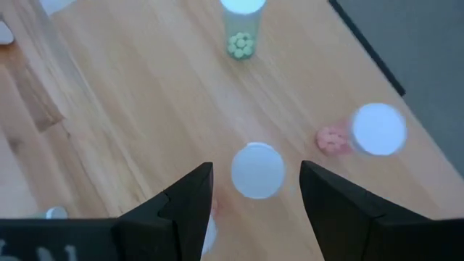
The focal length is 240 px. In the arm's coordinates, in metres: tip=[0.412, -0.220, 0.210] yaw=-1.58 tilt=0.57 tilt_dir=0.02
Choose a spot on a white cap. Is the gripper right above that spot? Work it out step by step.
White cap: at (258, 166)
Going straight down, the gripper lands at: (257, 171)
Offset right in the picture ≈ 0.000 m
Offset up in the picture ≈ 0.003 m
Picture right, in the arm's axes = (cos(yaw), sin(yaw)) = (cos(-1.58), sin(-1.58)) = (-0.009, -1.000)
Picture up, in the arm's axes = (-sin(yaw), cos(yaw)) = (1.000, -0.009)
Move = offset right * picture right + offset up * picture up = 0.000 * (-0.009, -1.000) + 0.003 * (1.000, -0.009) = (0.003, 0.000) m
New position = tip + move = (0.412, -0.220) + (0.003, 0.000) = (0.415, -0.220) m
Length of the move = sqrt(0.003^2 + 0.000^2) = 0.003 m
Lined up (within 0.02 m)? 0.003 < 0.02, so yes
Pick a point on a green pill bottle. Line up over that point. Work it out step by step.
Green pill bottle: at (243, 30)
Going straight down, the gripper lands at: (257, 171)
Offset right in the picture ≈ -0.006 m
Offset up in the picture ≈ 0.087 m
Picture right, in the arm's axes = (cos(yaw), sin(yaw)) = (cos(-1.58), sin(-1.58)) = (-0.009, -1.000)
Picture up, in the arm's axes = (-sin(yaw), cos(yaw)) = (1.000, -0.009)
Move = offset right * picture right + offset up * picture up = -0.006 * (-0.009, -1.000) + 0.087 * (1.000, -0.009) = (0.087, 0.005) m
New position = tip + move = (0.412, -0.220) + (0.087, 0.005) = (0.499, -0.215) m
Length of the move = sqrt(0.087^2 + 0.005^2) = 0.087 m
Lined up to begin with (within 0.02 m)? 0.087 >= 0.02, so no
